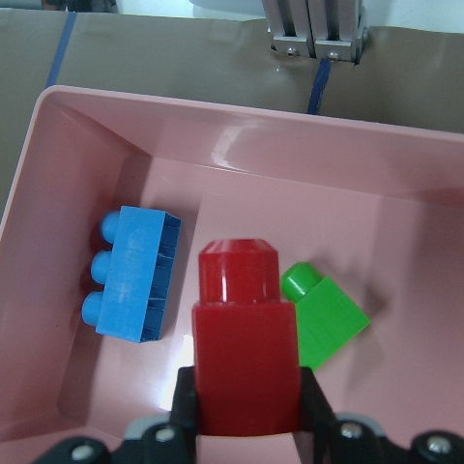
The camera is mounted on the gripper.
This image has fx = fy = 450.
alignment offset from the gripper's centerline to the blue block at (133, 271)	Left by 6.9 cm, then up by 1.0 cm
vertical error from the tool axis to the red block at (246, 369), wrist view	Up by 1.7 cm
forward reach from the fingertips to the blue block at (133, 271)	17.1 cm
